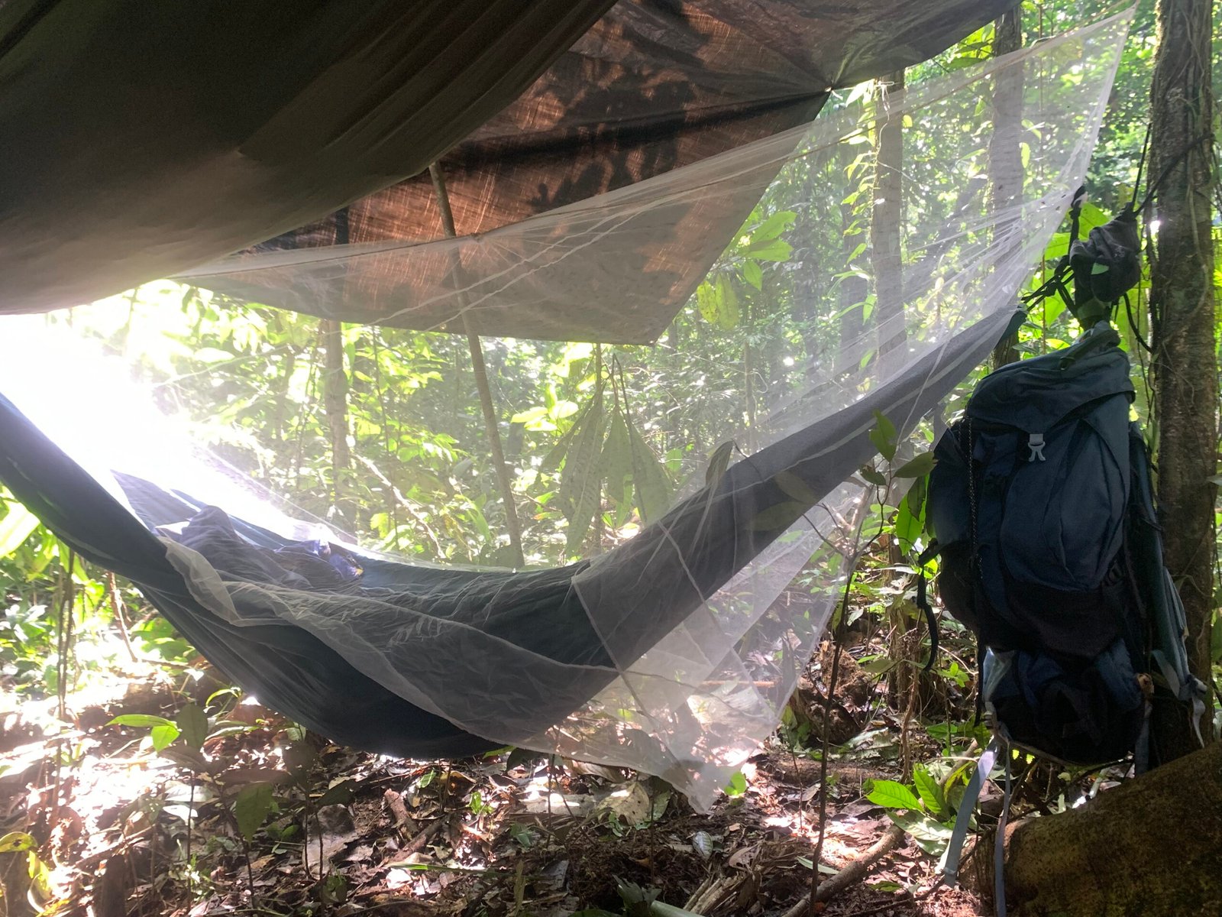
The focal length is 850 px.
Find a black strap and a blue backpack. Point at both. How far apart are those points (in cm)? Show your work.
Black strap: pixel (926, 602), depth ≈ 152.1 cm
Blue backpack: pixel (1060, 558), depth ≈ 133.3 cm
Offset across the image ≈ 17.3 cm
Depth offset = 152.1 - 133.3 = 18.8 cm
Distance = √(offset across the image² + depth offset²) = √(17.3² + 18.8²) = 25.5 cm
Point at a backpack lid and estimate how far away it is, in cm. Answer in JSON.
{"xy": [1054, 383], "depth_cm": 141.2}
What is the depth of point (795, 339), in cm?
149.5
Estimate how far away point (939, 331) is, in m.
1.510
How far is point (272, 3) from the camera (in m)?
1.032
